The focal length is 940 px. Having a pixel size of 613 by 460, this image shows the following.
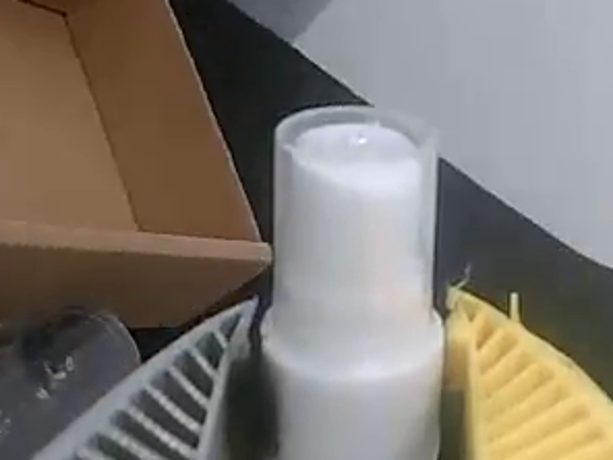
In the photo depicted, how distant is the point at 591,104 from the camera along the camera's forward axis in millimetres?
812

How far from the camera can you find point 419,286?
0.12 meters

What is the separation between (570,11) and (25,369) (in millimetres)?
664

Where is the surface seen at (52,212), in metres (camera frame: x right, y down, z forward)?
(-0.086, -0.006, 0.333)

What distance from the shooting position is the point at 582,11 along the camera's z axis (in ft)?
2.65

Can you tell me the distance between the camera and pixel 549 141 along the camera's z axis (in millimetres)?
827

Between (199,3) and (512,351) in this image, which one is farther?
(199,3)

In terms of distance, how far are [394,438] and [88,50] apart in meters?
0.30

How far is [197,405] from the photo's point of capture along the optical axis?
10.7 cm

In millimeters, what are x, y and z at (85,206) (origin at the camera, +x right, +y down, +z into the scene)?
(-78, -9, 347)

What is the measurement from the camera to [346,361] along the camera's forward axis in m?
0.12

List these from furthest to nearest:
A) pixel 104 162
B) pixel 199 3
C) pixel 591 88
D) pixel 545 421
pixel 591 88 → pixel 199 3 → pixel 104 162 → pixel 545 421

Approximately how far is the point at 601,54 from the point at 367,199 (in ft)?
2.48

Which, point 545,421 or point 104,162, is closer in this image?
point 545,421

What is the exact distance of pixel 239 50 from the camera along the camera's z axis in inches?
19.93

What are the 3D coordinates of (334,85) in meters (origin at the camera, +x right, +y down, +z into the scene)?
(0.017, -0.089, 0.577)

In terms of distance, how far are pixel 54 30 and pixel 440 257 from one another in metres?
0.26

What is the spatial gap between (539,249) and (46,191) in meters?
0.45

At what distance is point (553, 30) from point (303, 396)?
76.3 cm

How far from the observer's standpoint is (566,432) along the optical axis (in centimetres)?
10.0

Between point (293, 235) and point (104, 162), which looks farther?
point (104, 162)

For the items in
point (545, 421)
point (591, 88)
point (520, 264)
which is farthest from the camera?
point (591, 88)

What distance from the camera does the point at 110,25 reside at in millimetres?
385
